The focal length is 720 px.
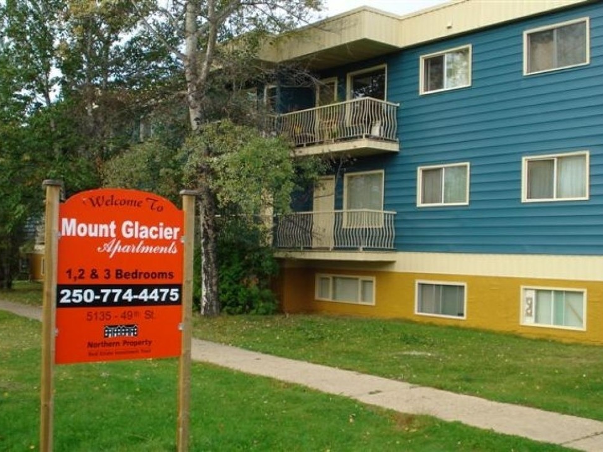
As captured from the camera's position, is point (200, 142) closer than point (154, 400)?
No

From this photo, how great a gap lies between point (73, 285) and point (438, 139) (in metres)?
13.5

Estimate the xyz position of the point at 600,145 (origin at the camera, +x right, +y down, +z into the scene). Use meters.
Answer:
(6.13, -1.64, 14.66)

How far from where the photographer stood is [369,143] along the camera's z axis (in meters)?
18.2

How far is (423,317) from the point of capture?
59.1 feet

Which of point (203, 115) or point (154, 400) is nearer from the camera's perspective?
point (154, 400)

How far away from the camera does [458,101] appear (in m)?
17.5

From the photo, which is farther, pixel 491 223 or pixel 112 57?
pixel 112 57

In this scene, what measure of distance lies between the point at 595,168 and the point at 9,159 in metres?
16.5

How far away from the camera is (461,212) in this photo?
1727 cm

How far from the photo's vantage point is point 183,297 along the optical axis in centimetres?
631

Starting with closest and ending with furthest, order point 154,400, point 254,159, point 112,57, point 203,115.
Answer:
point 154,400
point 254,159
point 203,115
point 112,57

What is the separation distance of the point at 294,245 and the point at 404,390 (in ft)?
36.5

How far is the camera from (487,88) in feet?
55.4

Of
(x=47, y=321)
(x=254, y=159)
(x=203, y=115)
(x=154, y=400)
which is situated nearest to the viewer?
(x=47, y=321)

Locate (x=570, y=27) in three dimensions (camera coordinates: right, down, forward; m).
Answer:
(5.76, -4.25, 15.39)

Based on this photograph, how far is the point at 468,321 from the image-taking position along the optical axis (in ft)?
55.6

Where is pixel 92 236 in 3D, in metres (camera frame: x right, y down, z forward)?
(-1.69, 0.09, 5.85)

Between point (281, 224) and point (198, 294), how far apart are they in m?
3.09

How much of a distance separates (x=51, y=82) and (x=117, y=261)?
19.4 m

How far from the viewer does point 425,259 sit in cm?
1813

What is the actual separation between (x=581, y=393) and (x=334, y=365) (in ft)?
11.9

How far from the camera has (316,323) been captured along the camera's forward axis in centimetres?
1673
